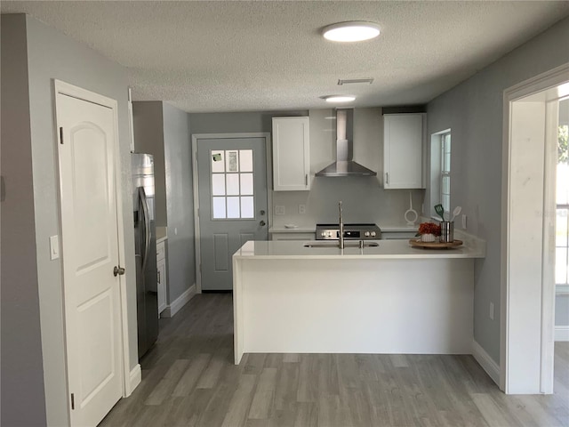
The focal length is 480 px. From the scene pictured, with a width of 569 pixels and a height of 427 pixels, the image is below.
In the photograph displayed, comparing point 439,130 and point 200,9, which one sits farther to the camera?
point 439,130

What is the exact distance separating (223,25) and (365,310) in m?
2.61

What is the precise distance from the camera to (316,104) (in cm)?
562

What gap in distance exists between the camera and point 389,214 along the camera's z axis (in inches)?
243

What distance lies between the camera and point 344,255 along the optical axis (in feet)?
12.4

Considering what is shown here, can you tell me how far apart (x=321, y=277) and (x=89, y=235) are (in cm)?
196

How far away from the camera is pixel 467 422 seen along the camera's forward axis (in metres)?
2.93

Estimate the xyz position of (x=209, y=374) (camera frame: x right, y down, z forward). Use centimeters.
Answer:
(-59, 126, 373)

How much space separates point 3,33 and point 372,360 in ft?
11.1

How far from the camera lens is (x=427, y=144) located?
5684mm

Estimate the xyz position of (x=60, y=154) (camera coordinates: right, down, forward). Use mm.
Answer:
(-1194, -316, 2555)

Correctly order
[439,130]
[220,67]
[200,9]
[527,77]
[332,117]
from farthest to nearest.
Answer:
[332,117] > [439,130] > [220,67] > [527,77] > [200,9]

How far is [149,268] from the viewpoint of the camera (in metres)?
4.18

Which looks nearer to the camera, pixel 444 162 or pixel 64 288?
pixel 64 288

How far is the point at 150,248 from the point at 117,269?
96 centimetres

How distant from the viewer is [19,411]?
95.0 inches

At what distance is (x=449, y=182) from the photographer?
504 centimetres

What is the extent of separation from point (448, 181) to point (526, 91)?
2.48m

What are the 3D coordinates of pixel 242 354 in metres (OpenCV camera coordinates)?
(-0.36, 1.21, 4.11)

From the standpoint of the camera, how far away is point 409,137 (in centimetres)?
577

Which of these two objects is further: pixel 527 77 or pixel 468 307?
pixel 468 307

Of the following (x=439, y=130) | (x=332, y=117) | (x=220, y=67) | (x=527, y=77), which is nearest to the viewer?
(x=527, y=77)

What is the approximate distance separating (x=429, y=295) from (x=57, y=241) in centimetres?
291
